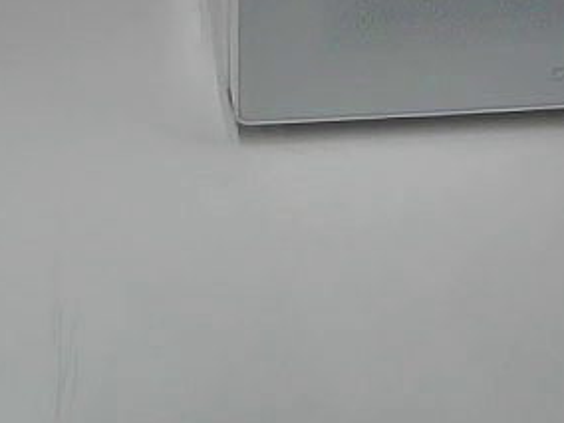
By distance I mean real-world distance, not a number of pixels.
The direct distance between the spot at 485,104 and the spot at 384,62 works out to 7 centimeters.
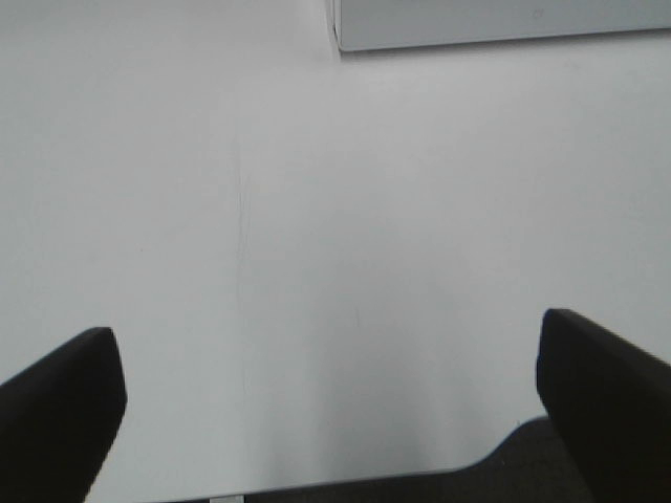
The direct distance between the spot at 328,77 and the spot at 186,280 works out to 23 centimeters.
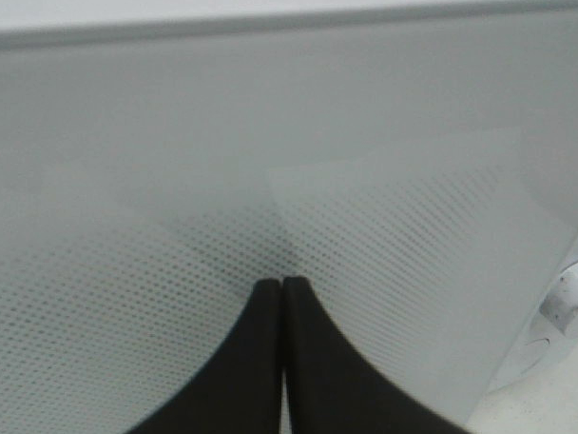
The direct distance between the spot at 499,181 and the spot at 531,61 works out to 4 centimeters.
